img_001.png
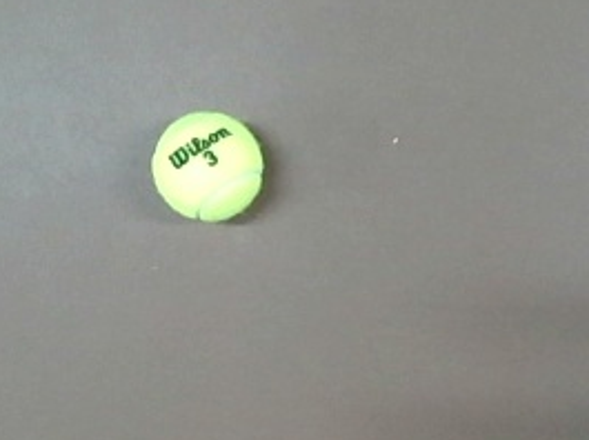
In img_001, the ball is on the left.
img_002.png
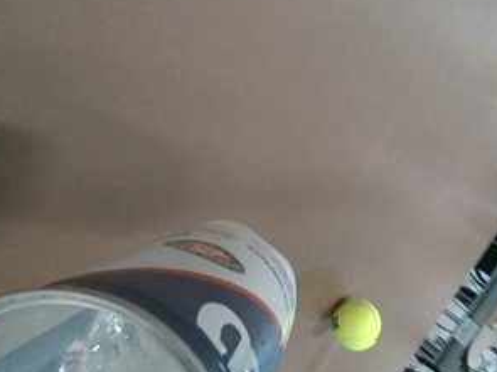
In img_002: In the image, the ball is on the right.
